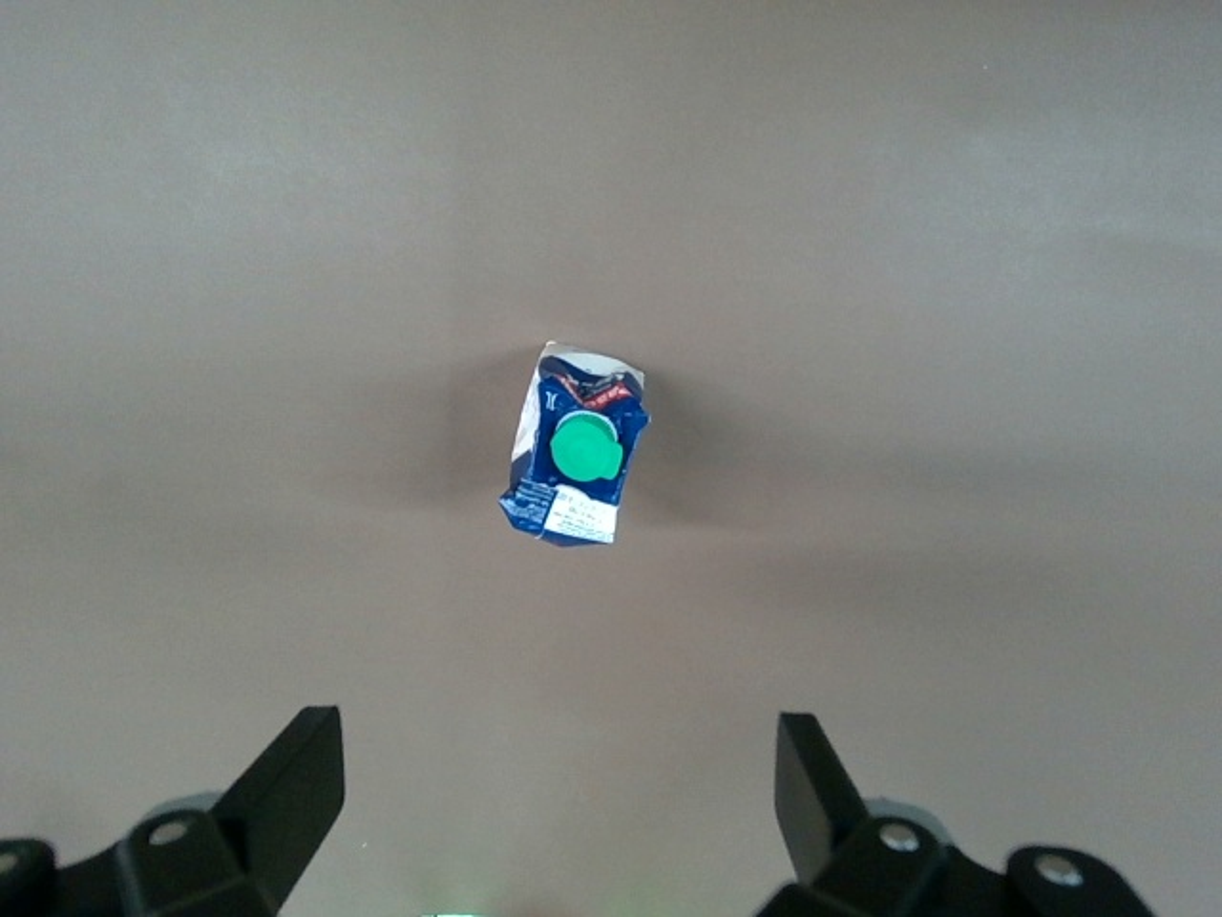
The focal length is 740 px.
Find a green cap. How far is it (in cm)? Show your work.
Position in the image: (587, 453)
Edge pixels: (580, 411), (591, 481)
Size in the image = sqrt((591 - 580)**2 + (481 - 411)**2) = 71 px
Actual size ~ 3.5 cm
Depth = focal length * actual size / size in the image = 740 * 3.5 / 71 = 36.5 cm
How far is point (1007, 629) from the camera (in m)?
0.601
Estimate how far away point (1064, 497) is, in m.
0.573
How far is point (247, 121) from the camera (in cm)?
50.5
